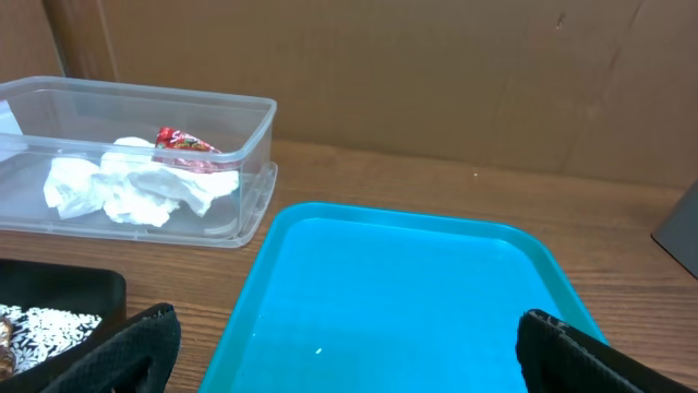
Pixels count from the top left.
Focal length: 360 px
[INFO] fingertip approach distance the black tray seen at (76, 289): 5.6 inches
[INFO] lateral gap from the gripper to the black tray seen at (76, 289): 8.4 inches to the left
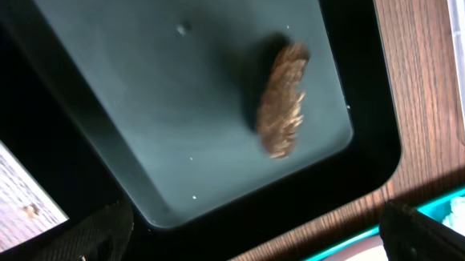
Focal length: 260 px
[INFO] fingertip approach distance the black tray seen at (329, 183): 3.3 inches
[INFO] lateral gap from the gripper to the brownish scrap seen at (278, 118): 0.6 inches to the right
